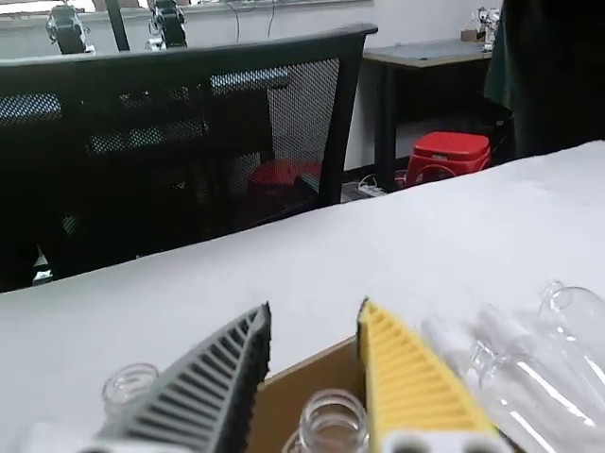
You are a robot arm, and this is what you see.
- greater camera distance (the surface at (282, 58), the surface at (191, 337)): the surface at (282, 58)
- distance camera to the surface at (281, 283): 422mm
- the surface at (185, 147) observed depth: 576mm
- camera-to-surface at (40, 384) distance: 354mm
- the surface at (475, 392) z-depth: 277mm
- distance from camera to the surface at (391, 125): 2305mm
